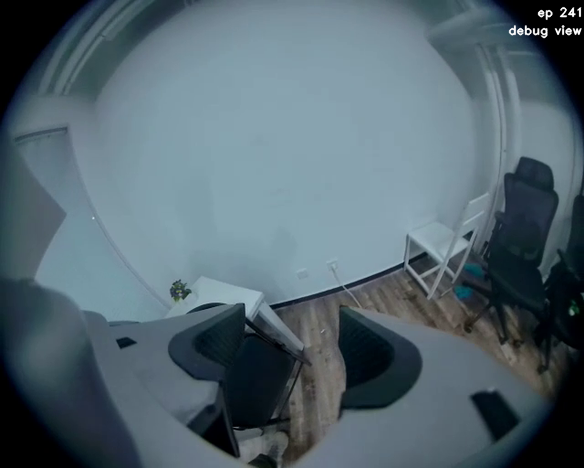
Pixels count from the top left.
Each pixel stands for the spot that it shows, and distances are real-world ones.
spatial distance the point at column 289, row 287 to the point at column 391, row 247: 95 cm
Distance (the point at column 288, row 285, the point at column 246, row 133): 114 cm
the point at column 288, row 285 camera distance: 116 cm
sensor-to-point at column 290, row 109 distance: 55 cm
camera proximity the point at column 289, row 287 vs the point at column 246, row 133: the point at column 246, row 133
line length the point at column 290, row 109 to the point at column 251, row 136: 25 cm
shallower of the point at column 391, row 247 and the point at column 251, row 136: the point at column 251, row 136
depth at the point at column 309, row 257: 103 cm
